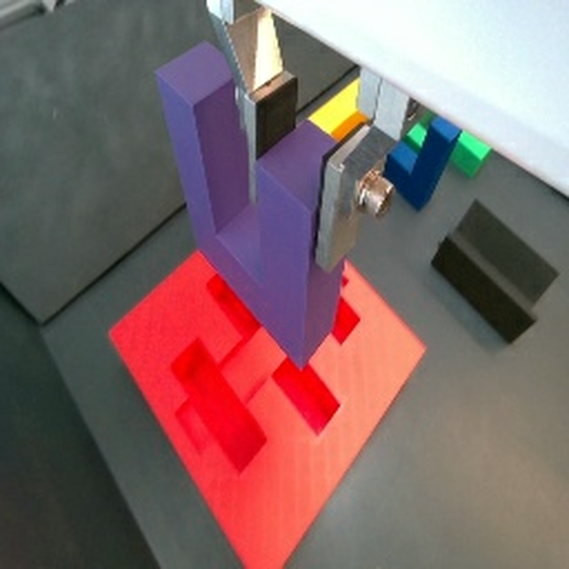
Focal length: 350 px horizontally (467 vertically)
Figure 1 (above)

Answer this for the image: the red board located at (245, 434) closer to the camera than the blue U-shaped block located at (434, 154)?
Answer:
yes
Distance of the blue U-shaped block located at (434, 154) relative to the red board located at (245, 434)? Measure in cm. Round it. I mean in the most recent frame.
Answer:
34 cm
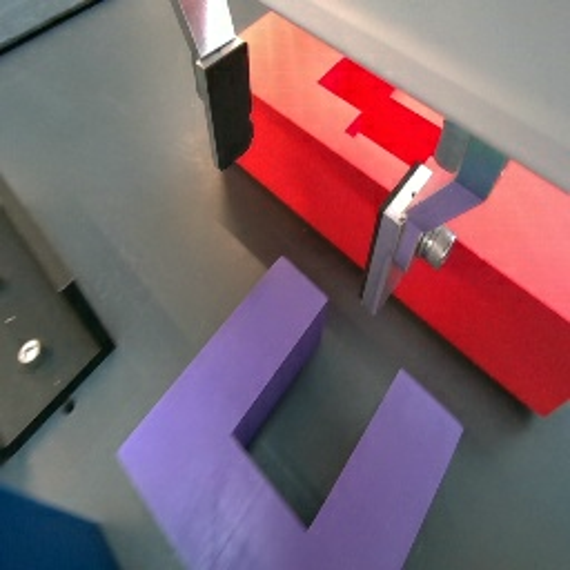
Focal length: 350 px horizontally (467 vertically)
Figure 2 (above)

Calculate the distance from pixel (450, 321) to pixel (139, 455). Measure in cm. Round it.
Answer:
15 cm
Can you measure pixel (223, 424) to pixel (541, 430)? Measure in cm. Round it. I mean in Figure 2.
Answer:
15 cm
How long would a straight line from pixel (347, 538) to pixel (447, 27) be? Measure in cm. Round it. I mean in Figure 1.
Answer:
35 cm
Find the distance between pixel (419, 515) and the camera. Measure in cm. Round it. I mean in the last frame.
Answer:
13 cm
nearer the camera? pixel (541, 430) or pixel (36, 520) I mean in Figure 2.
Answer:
pixel (36, 520)
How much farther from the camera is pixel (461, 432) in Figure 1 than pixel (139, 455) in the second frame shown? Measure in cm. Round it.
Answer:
24 cm
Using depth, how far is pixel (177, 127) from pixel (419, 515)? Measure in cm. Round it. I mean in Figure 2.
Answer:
25 cm
